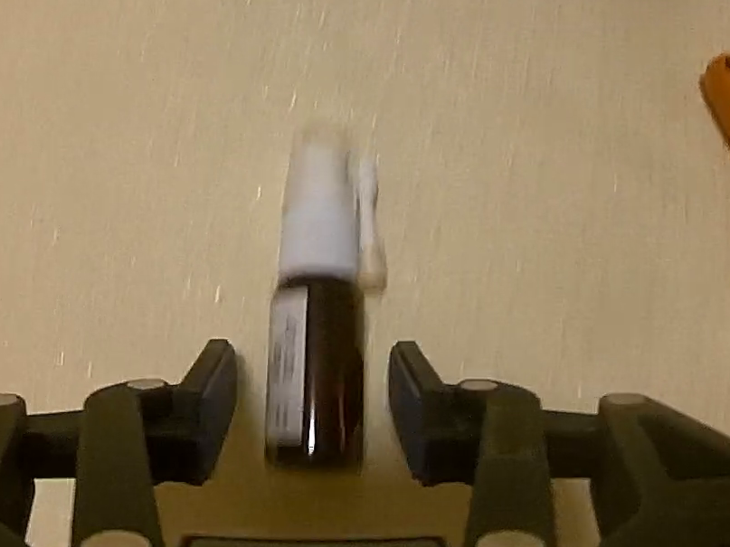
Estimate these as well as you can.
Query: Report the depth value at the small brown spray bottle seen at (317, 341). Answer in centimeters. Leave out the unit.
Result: 16.2
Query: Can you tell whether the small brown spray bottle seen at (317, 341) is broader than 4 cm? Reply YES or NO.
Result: NO
